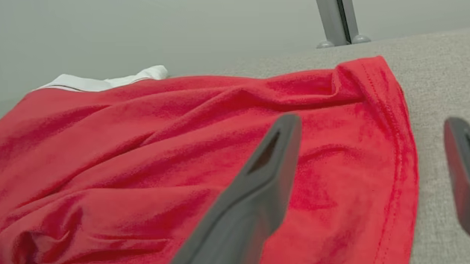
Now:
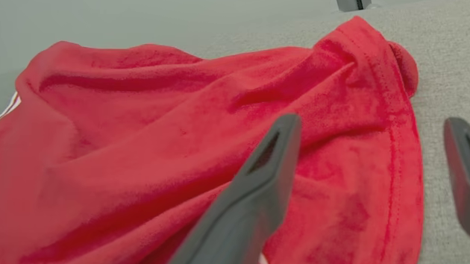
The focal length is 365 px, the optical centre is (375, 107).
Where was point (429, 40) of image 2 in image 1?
[408, 79]
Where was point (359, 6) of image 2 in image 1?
[347, 40]
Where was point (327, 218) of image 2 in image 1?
[304, 260]
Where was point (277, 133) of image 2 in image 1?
on the gripper
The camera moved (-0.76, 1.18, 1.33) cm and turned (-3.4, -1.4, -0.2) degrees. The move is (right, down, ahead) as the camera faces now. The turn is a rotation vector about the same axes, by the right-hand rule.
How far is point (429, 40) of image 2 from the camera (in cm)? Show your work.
Match in image 1: (408, 79)
Lens distortion: small
Corrected for the turn = (408, 79) rotated by (3.4, 1.4, 0.2) degrees = (417, 57)
Parallax in y = 57 - 40 = 17 px
Pixels from centre = 57 - 107 = -50 px
Depth = (focal length * move down - pixels from centre * move ahead) / parallax = (365 * 1.18 - (-50) * 1.33) / 17 = (430.7 - (-66.5)) / 17 = 497.2 / 17 = 29.2 cm
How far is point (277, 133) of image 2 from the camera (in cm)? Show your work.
Match in image 1: it moves with the camera, so can't triangulate
Estimated depth ≈ 9.4 cm
